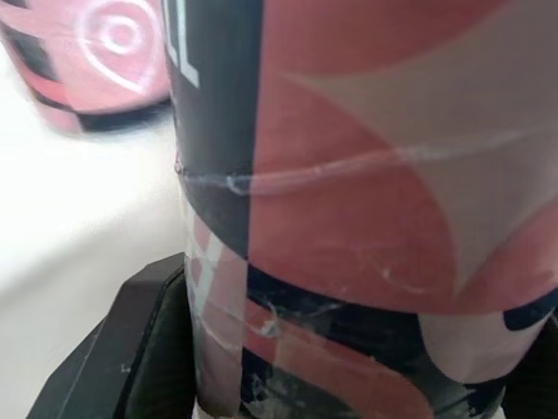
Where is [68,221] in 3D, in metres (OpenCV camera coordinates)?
(-0.057, 0.003, 0.135)

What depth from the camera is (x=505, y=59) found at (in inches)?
1.73

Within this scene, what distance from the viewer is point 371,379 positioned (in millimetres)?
60

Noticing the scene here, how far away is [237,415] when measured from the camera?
71 mm

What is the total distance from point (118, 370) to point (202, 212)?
0.073ft

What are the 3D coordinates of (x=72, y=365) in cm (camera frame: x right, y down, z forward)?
(-2.6, 2.0, 6.3)

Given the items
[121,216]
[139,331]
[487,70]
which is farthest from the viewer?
[121,216]

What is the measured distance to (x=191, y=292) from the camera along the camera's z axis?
7.0 centimetres

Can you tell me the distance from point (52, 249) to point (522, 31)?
12.0 cm

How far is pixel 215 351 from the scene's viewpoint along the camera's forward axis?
0.068 meters

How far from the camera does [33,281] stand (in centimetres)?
12.2

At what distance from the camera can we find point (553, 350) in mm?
64

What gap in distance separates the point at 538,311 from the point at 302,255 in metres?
0.032

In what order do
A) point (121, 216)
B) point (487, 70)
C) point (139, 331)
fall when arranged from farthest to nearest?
point (121, 216) → point (139, 331) → point (487, 70)

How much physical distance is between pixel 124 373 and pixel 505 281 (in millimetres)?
47

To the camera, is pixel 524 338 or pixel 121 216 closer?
pixel 524 338

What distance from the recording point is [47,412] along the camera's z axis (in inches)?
2.35

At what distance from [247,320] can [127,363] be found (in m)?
0.016

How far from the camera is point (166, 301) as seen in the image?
0.230ft

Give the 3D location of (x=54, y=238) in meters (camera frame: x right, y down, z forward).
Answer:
(-0.058, 0.008, 0.131)

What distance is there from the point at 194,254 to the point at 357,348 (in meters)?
0.024

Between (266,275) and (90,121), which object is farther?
(90,121)

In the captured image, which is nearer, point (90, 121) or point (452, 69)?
point (452, 69)
